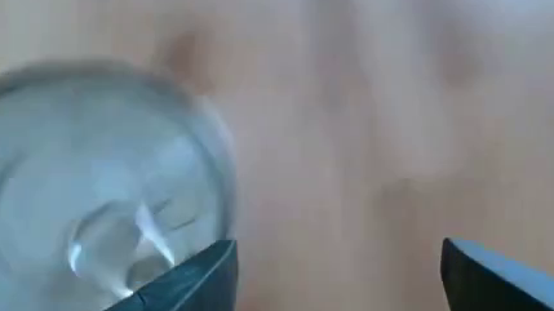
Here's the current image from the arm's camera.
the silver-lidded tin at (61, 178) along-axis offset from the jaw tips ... 40 millimetres
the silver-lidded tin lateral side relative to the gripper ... left
